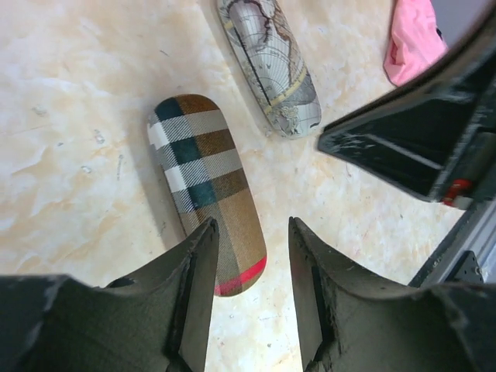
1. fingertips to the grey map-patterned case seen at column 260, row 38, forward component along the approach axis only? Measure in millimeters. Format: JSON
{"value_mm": 185}
